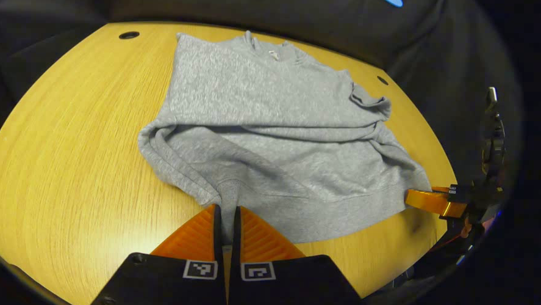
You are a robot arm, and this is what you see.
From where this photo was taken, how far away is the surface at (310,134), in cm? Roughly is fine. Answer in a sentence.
Measured from the camera, the surface at (310,134) is 25cm away.

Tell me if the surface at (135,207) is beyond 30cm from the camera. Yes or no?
No.

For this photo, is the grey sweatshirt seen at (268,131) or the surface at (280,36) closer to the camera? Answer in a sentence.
Of the grey sweatshirt seen at (268,131) and the surface at (280,36), the shallower in depth is the grey sweatshirt seen at (268,131).

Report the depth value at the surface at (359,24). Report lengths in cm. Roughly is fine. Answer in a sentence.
Measured from the camera, the surface at (359,24) is 46cm away.

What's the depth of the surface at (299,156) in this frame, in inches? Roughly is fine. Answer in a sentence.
The surface at (299,156) lies at roughly 9in from the camera.

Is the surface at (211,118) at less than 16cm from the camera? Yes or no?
No.

